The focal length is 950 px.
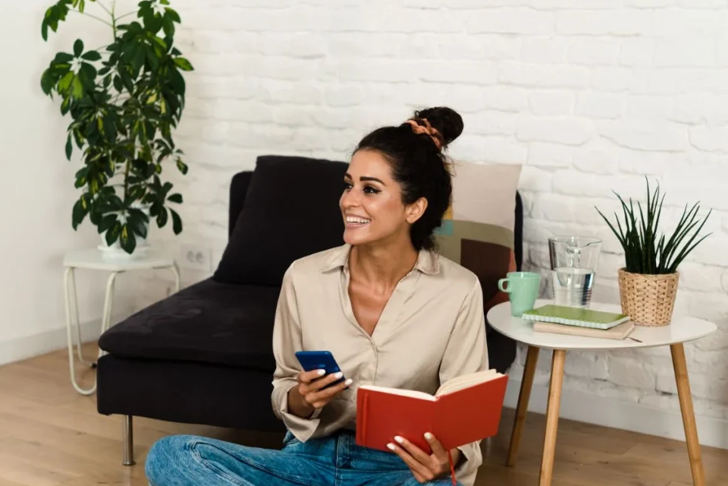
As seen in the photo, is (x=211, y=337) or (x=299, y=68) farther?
(x=299, y=68)

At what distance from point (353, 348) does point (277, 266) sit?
3.18 feet

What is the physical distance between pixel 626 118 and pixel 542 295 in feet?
2.08

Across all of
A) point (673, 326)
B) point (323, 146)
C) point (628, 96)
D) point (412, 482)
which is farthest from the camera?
point (323, 146)

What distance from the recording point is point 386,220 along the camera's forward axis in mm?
2007

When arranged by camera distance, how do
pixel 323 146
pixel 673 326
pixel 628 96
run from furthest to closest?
pixel 323 146
pixel 628 96
pixel 673 326

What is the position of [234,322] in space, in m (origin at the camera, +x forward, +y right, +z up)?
(2.63, -0.36, -0.22)

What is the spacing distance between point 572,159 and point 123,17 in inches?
76.7

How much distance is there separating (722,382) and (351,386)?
1.46m

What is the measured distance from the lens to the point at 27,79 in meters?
3.60

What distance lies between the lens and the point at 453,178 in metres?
2.95

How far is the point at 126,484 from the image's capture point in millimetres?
2541

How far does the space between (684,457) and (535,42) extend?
1373 millimetres

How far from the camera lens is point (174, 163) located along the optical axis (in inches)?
152

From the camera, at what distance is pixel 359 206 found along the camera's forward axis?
6.53ft

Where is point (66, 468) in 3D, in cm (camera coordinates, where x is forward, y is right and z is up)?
(264, -83, -63)

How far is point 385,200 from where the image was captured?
2.00 meters

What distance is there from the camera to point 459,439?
1.74 meters

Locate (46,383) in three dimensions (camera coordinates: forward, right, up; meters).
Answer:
(3.40, -1.13, -0.50)

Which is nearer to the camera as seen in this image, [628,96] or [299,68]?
[628,96]

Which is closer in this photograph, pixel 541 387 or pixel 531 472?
pixel 531 472

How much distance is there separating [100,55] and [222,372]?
150cm

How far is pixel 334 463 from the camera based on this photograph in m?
2.02
